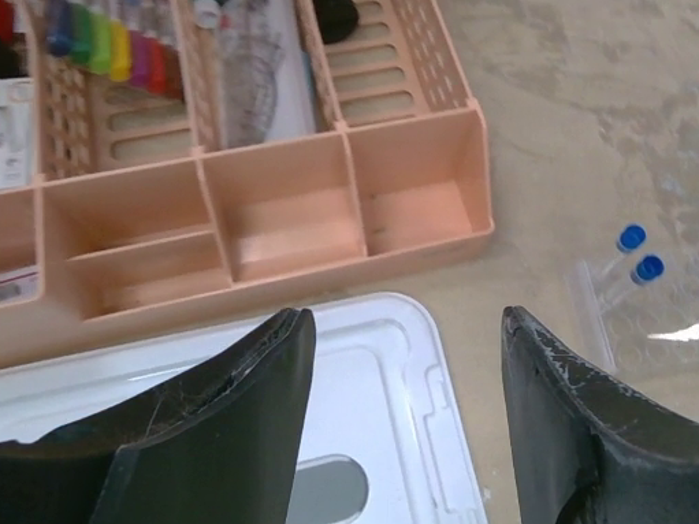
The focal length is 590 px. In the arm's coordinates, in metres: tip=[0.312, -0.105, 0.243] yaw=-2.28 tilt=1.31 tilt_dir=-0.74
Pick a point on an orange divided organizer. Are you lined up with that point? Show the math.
Orange divided organizer: pixel (127, 189)
Spot straight below the gripper: (377, 437)
Offset right in the picture ≈ -0.145 m
Offset up in the picture ≈ 0.117 m
Picture right, in the arm's axes = (cos(yaw), sin(yaw)) = (cos(-2.28), sin(-2.28)) = (-0.651, -0.759)
Picture up, in the arm's axes = (-sin(yaw), cos(yaw)) = (0.759, -0.651)
Move = offset right · picture right + offset up · picture up = -0.145 · (-0.651, -0.759) + 0.117 · (0.759, -0.651) = (0.183, 0.034) m
New position = tip + move = (0.312, -0.105) + (0.183, 0.034) = (0.495, -0.071) m
Distance to move = √(0.183² + 0.034²) = 0.186 m
Lined up (within 0.02 m)? 0.186 ≥ 0.02, so no
